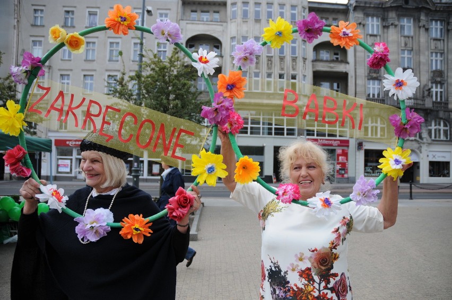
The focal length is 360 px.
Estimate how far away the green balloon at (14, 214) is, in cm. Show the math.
Edges: (15, 206), (15, 221)
Actual size ~ 30.3 cm
Size in the image = 221 - 206 = 15 px
Depth = focal length * actual size / size in the image = 360 * 30.3 / 15 = 727.2 cm
